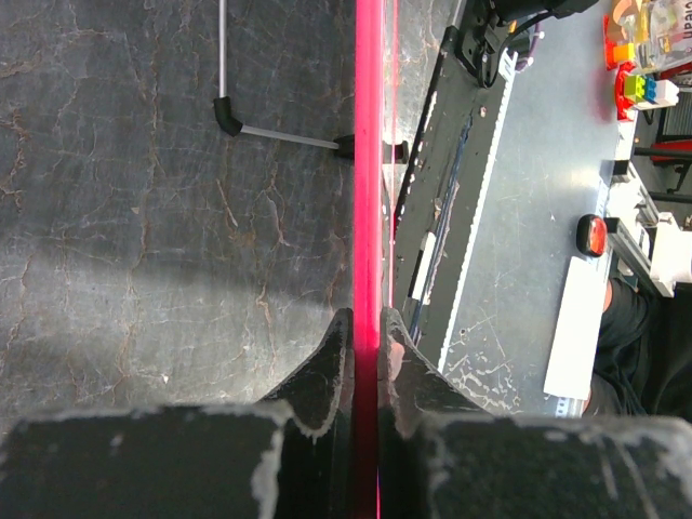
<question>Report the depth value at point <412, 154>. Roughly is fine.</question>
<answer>45 centimetres</answer>
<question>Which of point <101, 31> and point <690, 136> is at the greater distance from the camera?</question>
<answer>point <690, 136></answer>
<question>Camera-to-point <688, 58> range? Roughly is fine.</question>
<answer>77 centimetres</answer>
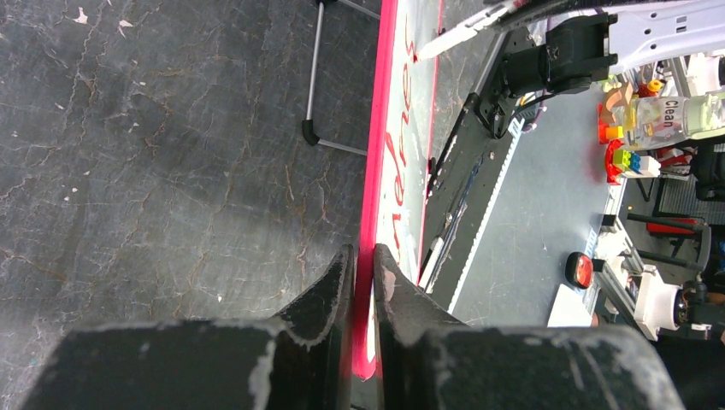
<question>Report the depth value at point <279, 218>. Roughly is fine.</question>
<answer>35 centimetres</answer>
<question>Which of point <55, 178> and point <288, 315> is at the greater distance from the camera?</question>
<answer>point <55, 178></answer>
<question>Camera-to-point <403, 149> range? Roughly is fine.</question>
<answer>19 centimetres</answer>
